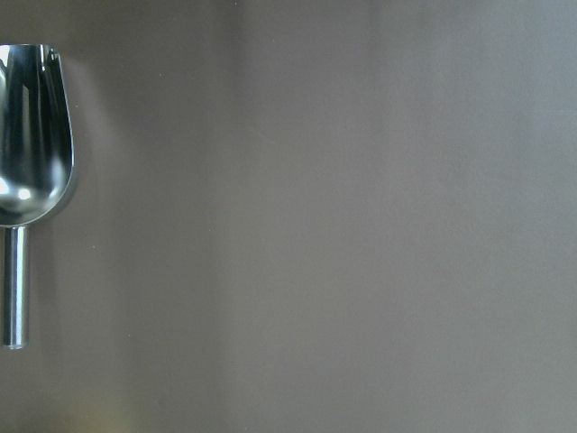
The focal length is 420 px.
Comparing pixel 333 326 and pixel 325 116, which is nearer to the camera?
pixel 325 116

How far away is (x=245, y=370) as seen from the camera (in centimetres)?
37.7

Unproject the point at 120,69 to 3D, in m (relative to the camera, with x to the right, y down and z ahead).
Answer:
(-0.139, -0.120, 0.342)

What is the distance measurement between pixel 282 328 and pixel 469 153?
0.720 ft

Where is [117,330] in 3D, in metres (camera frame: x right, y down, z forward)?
(-0.154, 0.104, 0.374)

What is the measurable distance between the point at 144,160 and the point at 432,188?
0.801 feet

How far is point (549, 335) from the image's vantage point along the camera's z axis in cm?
36.9

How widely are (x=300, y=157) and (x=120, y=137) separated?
152 millimetres

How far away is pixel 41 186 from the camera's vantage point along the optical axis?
1.102 ft

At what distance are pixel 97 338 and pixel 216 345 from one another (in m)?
0.107

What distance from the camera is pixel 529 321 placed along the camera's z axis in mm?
367

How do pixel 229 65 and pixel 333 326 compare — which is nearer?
pixel 229 65

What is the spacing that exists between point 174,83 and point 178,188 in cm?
8.6

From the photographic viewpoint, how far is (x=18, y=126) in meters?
0.329

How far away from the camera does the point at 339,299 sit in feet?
1.204

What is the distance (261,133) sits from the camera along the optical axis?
13.69 inches

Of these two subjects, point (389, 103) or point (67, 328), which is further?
point (67, 328)

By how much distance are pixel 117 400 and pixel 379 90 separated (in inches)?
14.19

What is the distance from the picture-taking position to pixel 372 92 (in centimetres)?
34.2

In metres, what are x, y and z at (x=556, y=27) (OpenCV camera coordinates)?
(0.214, -0.150, 0.332)

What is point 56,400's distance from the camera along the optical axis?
38.4 cm
